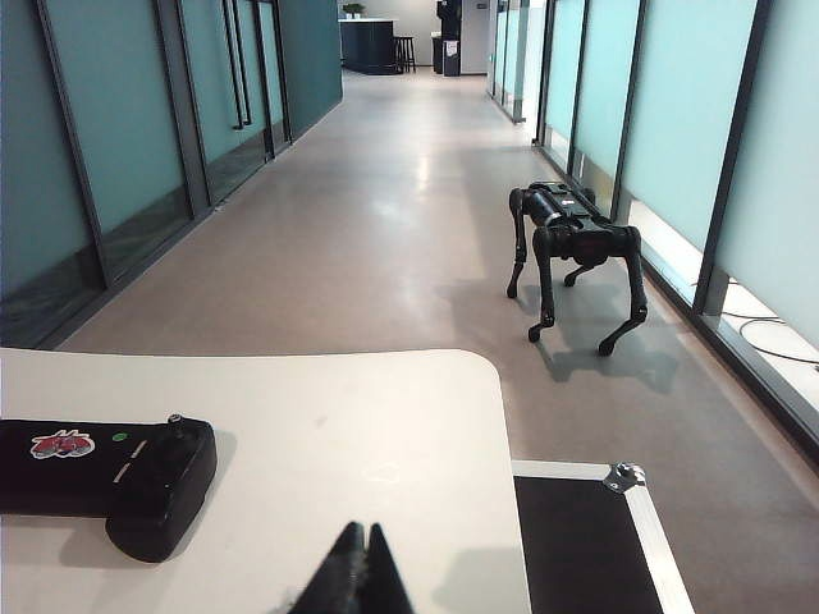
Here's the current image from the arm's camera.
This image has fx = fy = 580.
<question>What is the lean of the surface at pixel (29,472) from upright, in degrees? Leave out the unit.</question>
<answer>89</answer>
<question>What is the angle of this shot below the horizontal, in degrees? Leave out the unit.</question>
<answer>27</answer>
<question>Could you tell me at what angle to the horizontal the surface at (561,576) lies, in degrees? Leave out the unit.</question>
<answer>4</answer>
